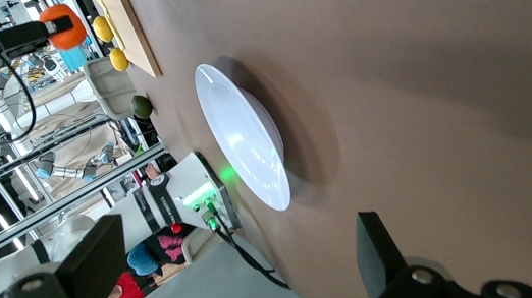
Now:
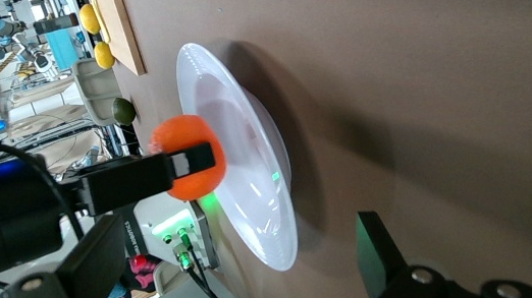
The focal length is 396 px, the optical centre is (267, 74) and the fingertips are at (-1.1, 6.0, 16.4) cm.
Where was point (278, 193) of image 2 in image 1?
[274, 159]
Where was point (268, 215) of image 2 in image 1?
[271, 175]
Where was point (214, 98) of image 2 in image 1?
[224, 99]
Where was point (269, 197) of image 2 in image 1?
[271, 163]
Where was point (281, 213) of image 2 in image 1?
[279, 172]
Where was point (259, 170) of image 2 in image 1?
[262, 145]
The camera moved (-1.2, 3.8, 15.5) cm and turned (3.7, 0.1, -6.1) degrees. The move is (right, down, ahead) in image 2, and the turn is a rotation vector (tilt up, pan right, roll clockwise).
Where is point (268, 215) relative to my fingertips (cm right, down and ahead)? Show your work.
In image 1: (271, 175)
Lens distortion: small
With the camera's turn undone = (271, 175) rotated by (-3.7, -0.1, 6.1) degrees = (258, 202)
Parallax in y = 202 − 215 = -13 px
Pixels from centre = 202 − 74 = 128 px
Depth = (focal length × move down − pixels from centre × move ahead) / parallax = (396 × 3.8 − 128 × 15.5) / (-13) = (1504.8 − 1984) / (-13) = -479.2 / (-13) = 36.9 cm
Right of the camera = (x − centre x) × depth / focal length = (268 − 267) × 36.9 / 396 = 0.1 cm
Down from the camera = (y − centre y) × depth / focal length = (215 − 74) × 36.9 / 396 = 13.1 cm
Offset = (right, down, depth) − fingertips = (0.1, 13.1, 36.9) − (-1.1, 6.0, 16.4) = (1.2, 7.1, 20.5) cm
If I closed now, would that point be between the fingertips? no
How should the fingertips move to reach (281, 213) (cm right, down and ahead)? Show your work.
In image 1: (279, 172)
Lens distortion: small
With the camera's turn undone = (279, 172) rotated by (-3.7, -0.1, 6.1) degrees = (266, 200)
Parallax in x = 266 − 281 = -15 px
Pixels from centre = 266 − 267 = -1 px
Depth = (focal length × move right − pixels from centre × move ahead) / parallax = (396 × (-1.2) − (-1) × 15.5) / (-15) = (-475.2 − (-15.5)) / (-15) = -459.7 / (-15) = 30.6 cm
Right of the camera = (x − centre x) × depth / focal length = (281 − 267) × 30.6 / 396 = 1.1 cm
Down from the camera = (y − centre y) × depth / focal length = (213 − 74) × 30.6 / 396 = 10.7 cm
Offset = (right, down, depth) − fingertips = (1.1, 10.7, 30.6) − (-1.1, 6.0, 16.4) = (2.2, 4.7, 14.2) cm
If I closed now, would that point be between the fingertips? no
